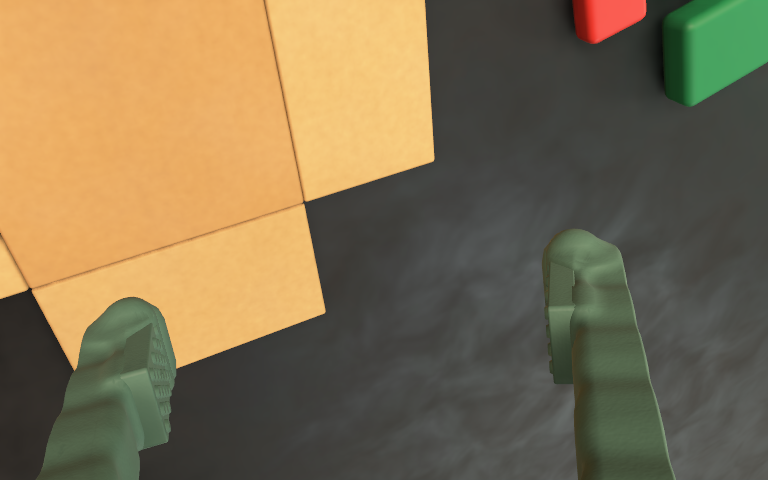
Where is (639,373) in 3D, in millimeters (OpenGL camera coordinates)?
(42, -22, -107)

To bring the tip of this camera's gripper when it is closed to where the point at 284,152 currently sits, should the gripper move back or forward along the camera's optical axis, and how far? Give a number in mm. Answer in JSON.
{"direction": "forward", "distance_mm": 160}

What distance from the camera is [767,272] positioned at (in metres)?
0.607

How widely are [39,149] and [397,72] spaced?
172 millimetres

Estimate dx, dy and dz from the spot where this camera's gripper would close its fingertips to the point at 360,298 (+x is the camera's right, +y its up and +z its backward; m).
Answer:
(-0.007, -0.019, -0.238)

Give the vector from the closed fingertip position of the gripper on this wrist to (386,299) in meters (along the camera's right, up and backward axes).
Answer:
(0.009, -0.021, -0.248)

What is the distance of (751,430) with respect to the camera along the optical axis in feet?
2.557

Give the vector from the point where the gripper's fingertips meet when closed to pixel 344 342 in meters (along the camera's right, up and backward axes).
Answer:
(-0.018, -0.049, -0.251)

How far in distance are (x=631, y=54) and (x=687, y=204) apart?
156 mm

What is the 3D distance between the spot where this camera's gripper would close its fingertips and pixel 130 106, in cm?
17.5

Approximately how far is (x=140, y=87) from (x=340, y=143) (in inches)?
4.04

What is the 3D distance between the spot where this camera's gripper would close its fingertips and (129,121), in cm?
17.6

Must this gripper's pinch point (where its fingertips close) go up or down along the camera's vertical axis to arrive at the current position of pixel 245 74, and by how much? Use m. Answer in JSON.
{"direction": "up", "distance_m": 0.094}

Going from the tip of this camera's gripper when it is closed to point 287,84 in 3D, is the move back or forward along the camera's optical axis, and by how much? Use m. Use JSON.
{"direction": "forward", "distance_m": 0.143}

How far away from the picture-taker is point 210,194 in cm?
32.7

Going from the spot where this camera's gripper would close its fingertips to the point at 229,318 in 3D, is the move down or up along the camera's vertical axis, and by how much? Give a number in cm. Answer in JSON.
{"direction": "down", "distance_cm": 2.7}

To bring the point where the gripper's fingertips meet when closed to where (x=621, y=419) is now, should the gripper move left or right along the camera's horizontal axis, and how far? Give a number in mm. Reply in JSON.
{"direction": "right", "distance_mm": 42}

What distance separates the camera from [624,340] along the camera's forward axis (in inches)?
4.59

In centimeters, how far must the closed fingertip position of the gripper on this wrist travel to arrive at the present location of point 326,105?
18.0

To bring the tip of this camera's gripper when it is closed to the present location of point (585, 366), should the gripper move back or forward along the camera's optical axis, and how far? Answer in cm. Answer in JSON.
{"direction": "back", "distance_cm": 6.1}
